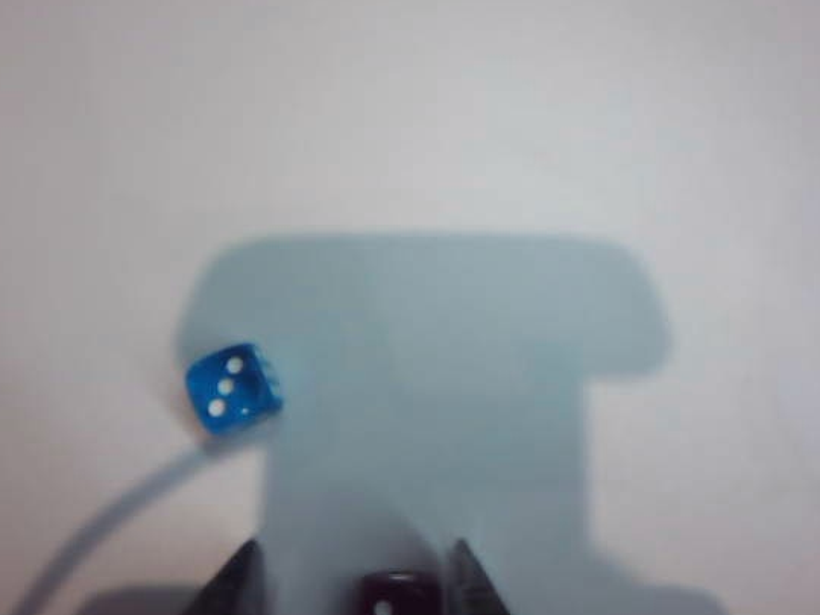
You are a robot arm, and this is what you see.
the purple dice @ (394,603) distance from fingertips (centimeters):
1.5
